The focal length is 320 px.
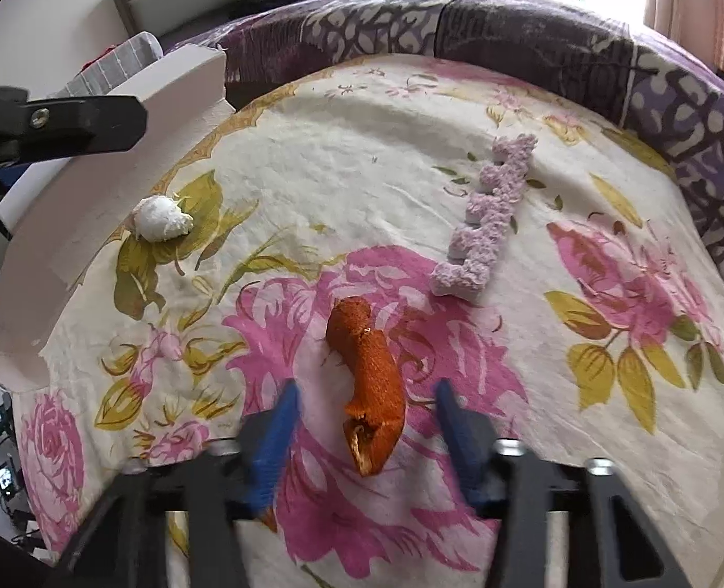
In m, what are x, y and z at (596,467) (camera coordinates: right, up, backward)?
(0.062, -0.046, -0.059)

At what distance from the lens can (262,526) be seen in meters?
0.11

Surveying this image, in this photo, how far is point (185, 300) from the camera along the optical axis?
0.18 m

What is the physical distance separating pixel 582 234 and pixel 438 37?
0.36 meters

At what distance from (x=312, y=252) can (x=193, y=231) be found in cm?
10.8

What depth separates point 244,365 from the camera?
151 millimetres

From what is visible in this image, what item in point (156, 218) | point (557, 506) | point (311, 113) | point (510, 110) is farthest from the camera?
point (311, 113)

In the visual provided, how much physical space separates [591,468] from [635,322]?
106 millimetres

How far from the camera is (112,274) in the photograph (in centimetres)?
21.7

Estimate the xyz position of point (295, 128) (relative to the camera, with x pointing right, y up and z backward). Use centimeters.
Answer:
(-6.4, 15.9, -27.3)

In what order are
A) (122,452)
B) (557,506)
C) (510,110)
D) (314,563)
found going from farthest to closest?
(510,110) > (122,452) > (314,563) > (557,506)

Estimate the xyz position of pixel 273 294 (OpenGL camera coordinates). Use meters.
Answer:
(-0.049, 0.000, -0.172)

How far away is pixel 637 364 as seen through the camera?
110 millimetres

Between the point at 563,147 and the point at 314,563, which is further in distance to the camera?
the point at 563,147

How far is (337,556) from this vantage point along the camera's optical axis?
96 millimetres

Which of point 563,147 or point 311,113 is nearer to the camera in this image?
point 563,147

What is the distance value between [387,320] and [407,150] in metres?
0.14

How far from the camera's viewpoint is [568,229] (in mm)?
159

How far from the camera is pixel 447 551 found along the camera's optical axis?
0.298 ft

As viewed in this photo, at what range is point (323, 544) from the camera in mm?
100

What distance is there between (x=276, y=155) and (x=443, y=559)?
292 millimetres

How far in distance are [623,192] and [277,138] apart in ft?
0.96

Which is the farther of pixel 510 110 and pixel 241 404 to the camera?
pixel 510 110
